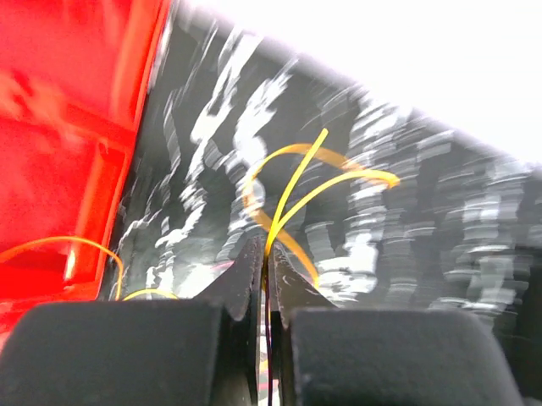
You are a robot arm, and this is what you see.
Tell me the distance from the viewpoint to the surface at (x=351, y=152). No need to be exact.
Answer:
35cm
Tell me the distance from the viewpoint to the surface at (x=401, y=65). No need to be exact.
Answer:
31cm
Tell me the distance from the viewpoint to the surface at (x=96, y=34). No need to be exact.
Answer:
26cm
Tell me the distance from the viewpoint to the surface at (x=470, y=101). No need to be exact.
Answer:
33cm
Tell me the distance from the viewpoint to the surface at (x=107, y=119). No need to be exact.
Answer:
22cm
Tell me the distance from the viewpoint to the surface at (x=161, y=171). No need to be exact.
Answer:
29cm
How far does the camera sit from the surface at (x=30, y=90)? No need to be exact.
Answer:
18cm
